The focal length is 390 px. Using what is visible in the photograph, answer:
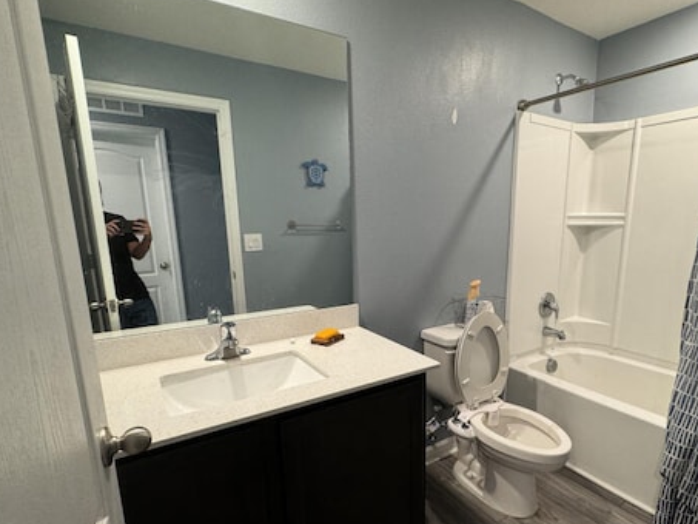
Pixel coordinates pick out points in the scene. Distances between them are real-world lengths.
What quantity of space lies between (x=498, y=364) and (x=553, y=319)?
85cm

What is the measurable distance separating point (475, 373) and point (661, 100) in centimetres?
197

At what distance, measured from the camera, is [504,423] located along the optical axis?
6.04ft

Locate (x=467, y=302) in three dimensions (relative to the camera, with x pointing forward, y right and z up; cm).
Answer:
(207, 66, -23)

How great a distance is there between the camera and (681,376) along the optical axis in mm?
1390

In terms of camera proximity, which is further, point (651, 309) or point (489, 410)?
point (651, 309)

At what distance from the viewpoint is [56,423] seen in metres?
0.47

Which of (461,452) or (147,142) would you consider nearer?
(147,142)

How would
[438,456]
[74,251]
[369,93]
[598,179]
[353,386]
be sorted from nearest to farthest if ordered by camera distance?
[74,251] → [353,386] → [369,93] → [438,456] → [598,179]

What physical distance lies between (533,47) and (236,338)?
7.29 ft

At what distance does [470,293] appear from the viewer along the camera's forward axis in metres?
2.10

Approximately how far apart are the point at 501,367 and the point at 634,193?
4.71 ft

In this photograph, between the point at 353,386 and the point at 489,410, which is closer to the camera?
the point at 353,386

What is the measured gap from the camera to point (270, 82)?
5.51 ft

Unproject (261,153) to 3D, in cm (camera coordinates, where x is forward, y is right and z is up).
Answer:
(168, -33, 42)

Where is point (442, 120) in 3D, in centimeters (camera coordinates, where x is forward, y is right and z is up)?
(199, 49, 69)

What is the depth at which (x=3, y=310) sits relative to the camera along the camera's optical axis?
1.28 feet

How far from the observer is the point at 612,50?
8.06 ft

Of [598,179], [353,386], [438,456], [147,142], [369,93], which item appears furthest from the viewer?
[598,179]

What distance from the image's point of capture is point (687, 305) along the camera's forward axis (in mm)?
1414

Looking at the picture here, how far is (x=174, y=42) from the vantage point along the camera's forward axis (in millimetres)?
1506

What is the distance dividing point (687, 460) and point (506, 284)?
1.23m

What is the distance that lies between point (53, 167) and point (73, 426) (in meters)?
0.35
